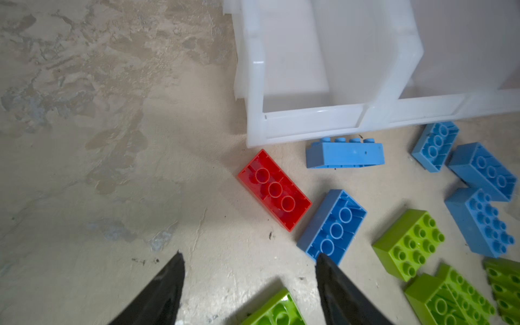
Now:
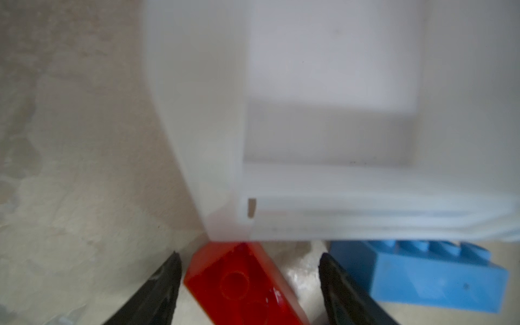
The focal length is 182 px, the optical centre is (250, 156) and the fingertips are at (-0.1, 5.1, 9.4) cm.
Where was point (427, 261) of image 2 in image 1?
[345, 143]
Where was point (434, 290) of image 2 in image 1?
[352, 156]
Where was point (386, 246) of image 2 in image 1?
[326, 141]
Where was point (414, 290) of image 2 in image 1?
[343, 157]
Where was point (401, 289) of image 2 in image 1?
[337, 157]
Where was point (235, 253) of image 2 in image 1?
[259, 158]
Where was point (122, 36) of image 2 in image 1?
[184, 75]
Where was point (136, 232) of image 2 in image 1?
[202, 172]
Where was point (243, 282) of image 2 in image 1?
[266, 173]
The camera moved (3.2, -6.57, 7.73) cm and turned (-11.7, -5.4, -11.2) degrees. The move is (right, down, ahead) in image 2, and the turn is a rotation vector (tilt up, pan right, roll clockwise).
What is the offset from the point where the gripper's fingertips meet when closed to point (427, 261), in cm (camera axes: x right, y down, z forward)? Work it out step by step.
In image 1: (345, 143)
Lens distortion: small
Without the rotation = (345, 143) rotated by (11.7, 5.4, 11.2) degrees = (375, 125)
Shift in y = 125 - 261 = -136 px
Pixels from centre = 125 - 156 = -31 px
Depth = (focal length * move down - pixels from centre * move ahead) / shift = (182 * (-6.57) - (-31) * 7.73) / (-136) = (-1195.74 - (-239.63)) / (-136) = -956.11 / (-136) = 7.0 cm
Right of the camera ≈ 6.8 cm
Down from the camera ≈ 3.8 cm
From the fingertips = (right, down, depth) - fingertips = (6.8, 3.8, 7.0) - (-0.1, 5.1, 9.4) = (6.9, -1.3, -2.4) cm
If I closed now, would that point be between the fingertips? no
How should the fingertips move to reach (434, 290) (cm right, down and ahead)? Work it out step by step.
In image 1: (352, 156)
Lens distortion: small
Without the rotation = (352, 156) rotated by (11.7, 5.4, 11.2) degrees = (379, 141)
Shift in y = 141 - 290 = -149 px
Pixels from centre = 141 - 156 = -15 px
Depth = (focal length * move down - pixels from centre * move ahead) / shift = (182 * (-6.57) - (-15) * 7.73) / (-149) = (-1195.74 - (-115.95)) / (-149) = -1079.79 / (-149) = 7.2 cm
Right of the camera ≈ 7.3 cm
Down from the camera ≈ 5.0 cm
From the fingertips = (right, down, depth) - fingertips = (7.3, 5.0, 7.2) - (-0.1, 5.1, 9.4) = (7.4, -0.1, -2.2) cm
If I closed now, would that point be between the fingertips? no
